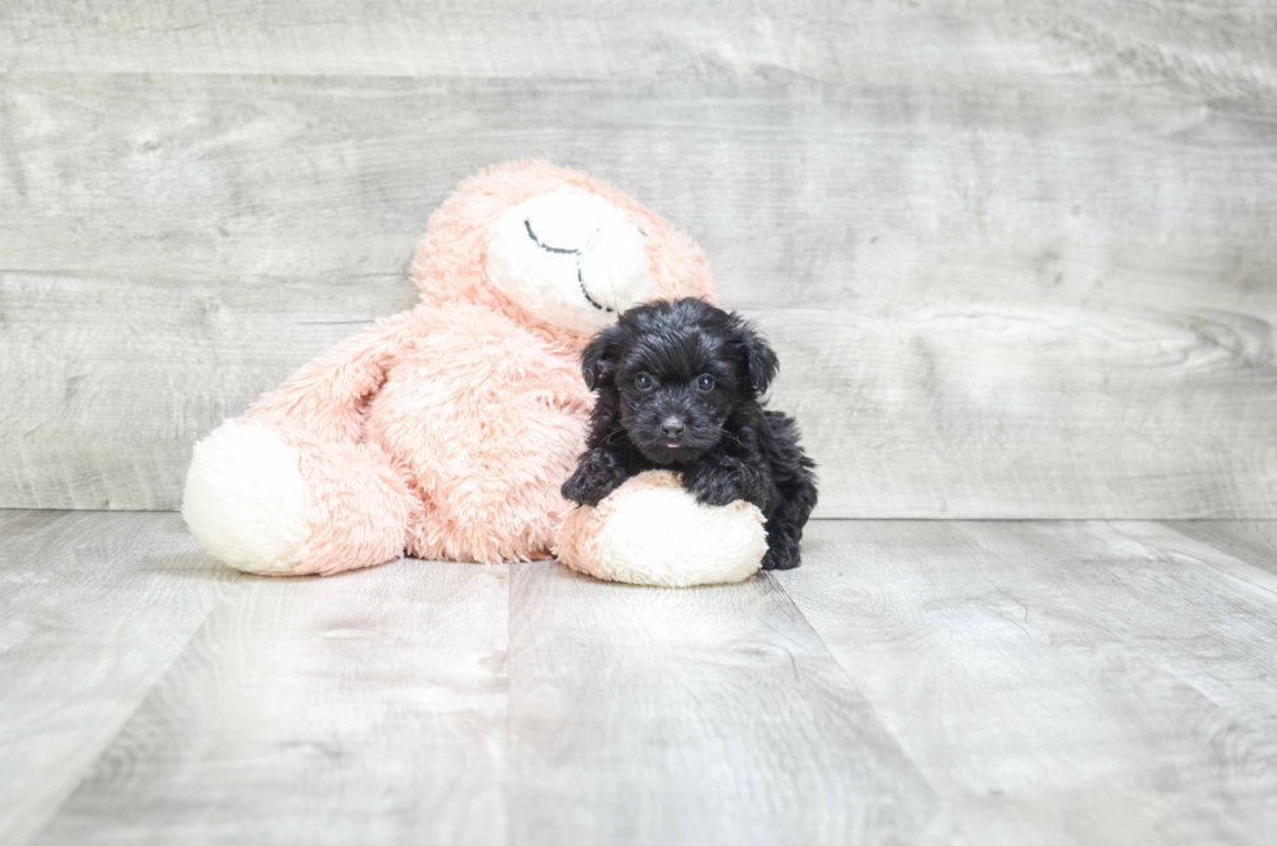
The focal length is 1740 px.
viewer distance to the pink teddy bear = 123 centimeters
dist the black puppy near (693, 417) to the pink teddy bear near (472, 408) = 19 centimeters
sensor-to-black puppy distance = 111 centimeters
